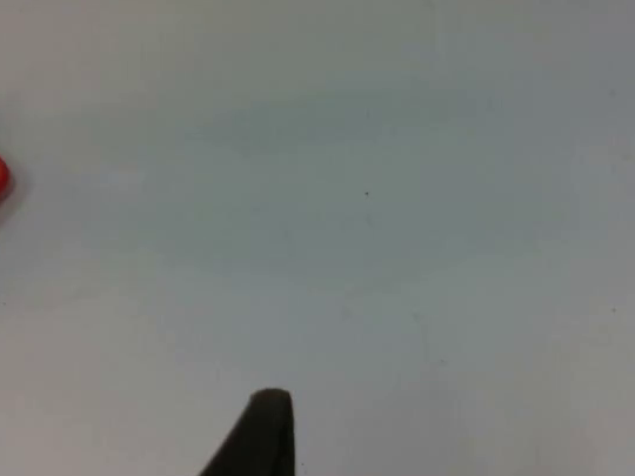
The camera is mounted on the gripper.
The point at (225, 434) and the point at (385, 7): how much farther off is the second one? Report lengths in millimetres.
The point at (385, 7) is 271 mm farther back.
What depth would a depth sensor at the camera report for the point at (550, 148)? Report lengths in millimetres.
Its depth is about 552 mm.
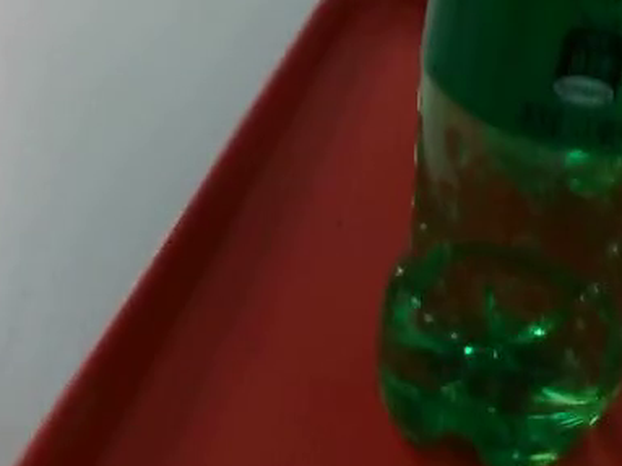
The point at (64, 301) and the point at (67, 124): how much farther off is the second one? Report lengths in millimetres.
The point at (67, 124) is 71 mm farther back.
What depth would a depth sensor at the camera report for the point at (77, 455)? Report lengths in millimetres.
Its depth is about 225 mm.
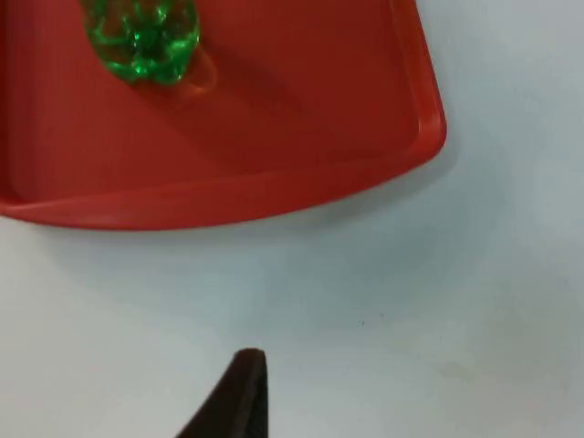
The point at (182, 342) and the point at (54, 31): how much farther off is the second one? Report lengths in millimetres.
The point at (54, 31) is 53 mm farther back.
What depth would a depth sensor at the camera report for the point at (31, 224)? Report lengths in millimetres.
Its depth is about 306 mm.
